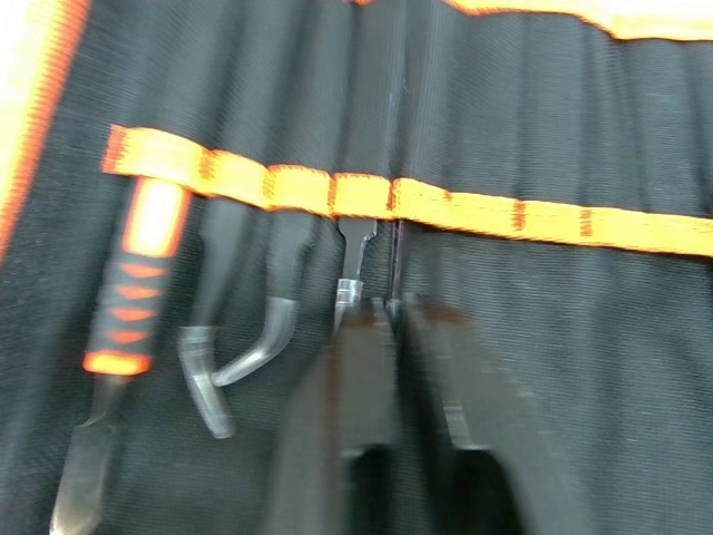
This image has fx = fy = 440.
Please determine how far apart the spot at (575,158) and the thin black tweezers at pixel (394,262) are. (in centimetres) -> About 5.8 centimetres.
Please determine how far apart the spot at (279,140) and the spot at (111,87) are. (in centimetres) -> About 4.2 centimetres.
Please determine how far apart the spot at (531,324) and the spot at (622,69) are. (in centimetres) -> About 8.4 centimetres.
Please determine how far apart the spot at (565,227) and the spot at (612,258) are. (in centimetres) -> About 1.4 centimetres.
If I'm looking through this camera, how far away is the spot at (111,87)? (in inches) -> About 4.2 inches.
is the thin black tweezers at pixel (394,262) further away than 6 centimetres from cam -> Yes.
